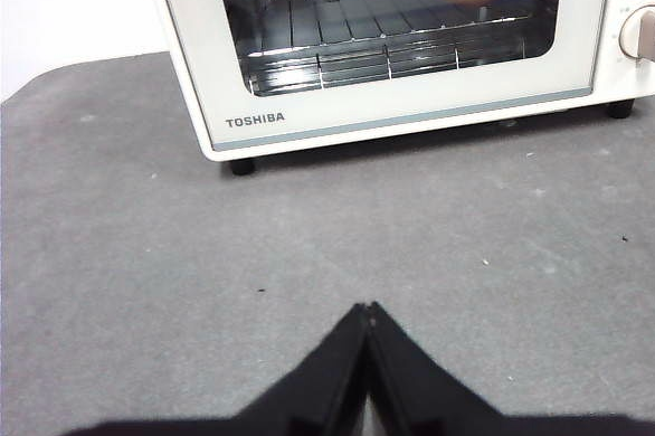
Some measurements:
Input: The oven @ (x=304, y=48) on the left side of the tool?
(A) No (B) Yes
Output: B
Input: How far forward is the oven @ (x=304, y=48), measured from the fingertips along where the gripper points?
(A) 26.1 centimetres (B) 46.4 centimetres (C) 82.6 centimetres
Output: A
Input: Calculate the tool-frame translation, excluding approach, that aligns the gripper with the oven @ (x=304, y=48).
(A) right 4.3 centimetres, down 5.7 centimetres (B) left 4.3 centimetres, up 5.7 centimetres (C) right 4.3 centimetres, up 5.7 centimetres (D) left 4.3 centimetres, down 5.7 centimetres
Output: B
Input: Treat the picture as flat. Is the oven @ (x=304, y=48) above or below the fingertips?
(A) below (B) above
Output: B
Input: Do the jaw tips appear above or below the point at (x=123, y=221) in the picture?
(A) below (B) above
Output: A
